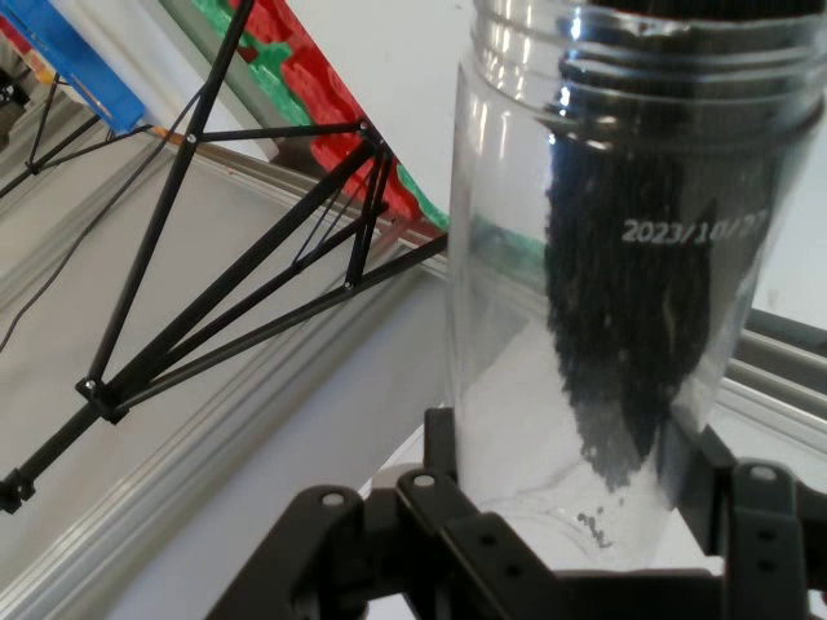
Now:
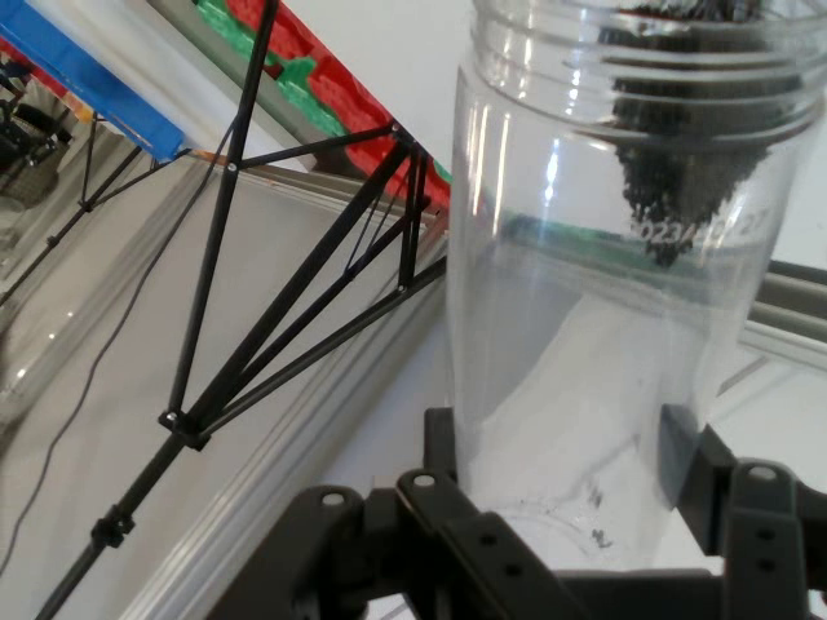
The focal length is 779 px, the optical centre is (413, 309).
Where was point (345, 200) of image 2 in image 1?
[300, 196]
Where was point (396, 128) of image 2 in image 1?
[364, 126]
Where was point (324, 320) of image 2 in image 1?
[264, 313]
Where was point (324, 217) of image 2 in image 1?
[276, 210]
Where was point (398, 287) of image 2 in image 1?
[345, 284]
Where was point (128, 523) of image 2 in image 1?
[28, 489]
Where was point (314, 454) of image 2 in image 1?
[234, 445]
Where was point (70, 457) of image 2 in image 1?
out of view
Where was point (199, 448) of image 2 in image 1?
[115, 422]
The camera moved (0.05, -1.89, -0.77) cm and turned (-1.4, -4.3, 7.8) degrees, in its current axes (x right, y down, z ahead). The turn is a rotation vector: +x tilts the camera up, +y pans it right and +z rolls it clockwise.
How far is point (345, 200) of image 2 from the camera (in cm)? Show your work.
Match in image 1: (300, 196)
Lens distortion: small
Without the rotation = (300, 196) rotated by (1.4, 4.3, -7.8) degrees = (343, 190)
Parallax in y = 190 − 200 = -10 px
Pixels from centre = 190 − 309 = -119 px
Depth = (focal length × move down − pixels from centre × move ahead) ÷ parallax = (779 × (-1.89) − (-119) × (-0.77)) ÷ (-10) = (-1472.31 − 91.63) ÷ (-10) = -1563.94 ÷ (-10) = 156.4 cm
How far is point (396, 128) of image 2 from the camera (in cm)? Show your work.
Match in image 1: (364, 126)
Lens distortion: small
Without the rotation = (364, 126) rotated by (1.4, 4.3, -7.8) degrees = (396, 111)
Parallax in y = 111 − 128 = -17 px
Pixels from centre = 111 − 309 = -198 px
Depth = (focal length × move down − pixels from centre × move ahead) ÷ parallax = (779 × (-1.89) − (-198) × (-0.77)) ÷ (-17) = (-1472.31 − 152.46) ÷ (-17) = -1624.77 ÷ (-17) = 95.6 cm
